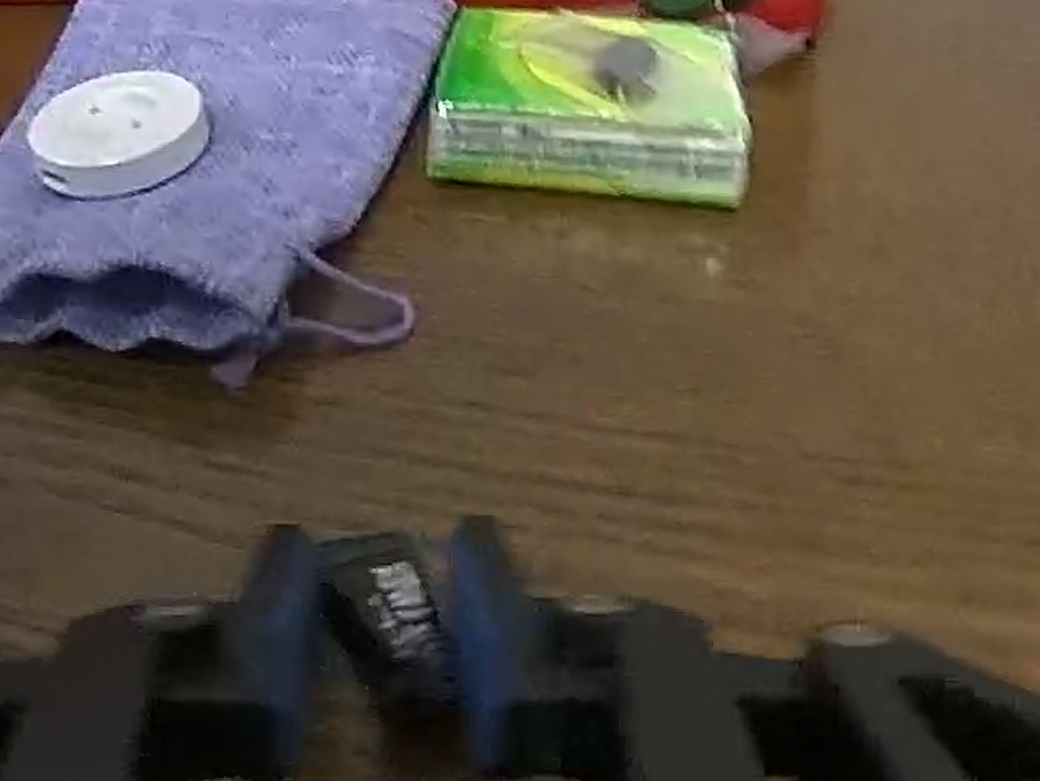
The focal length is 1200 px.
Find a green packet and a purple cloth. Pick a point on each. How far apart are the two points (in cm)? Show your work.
Green packet: at (580, 103), depth ≈ 23.8 cm
Purple cloth: at (311, 66), depth ≈ 27.3 cm
Gap in the image plane ≈ 5.8 cm
Depth gap = 27.3 - 23.8 = 3.5 cm
Distance = √(gap in the image plane² + depth gap²) = √(5.8² + 3.5²) = 6.8 cm
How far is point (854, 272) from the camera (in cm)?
22.2
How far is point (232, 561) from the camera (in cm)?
17.6
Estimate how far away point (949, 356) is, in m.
0.202
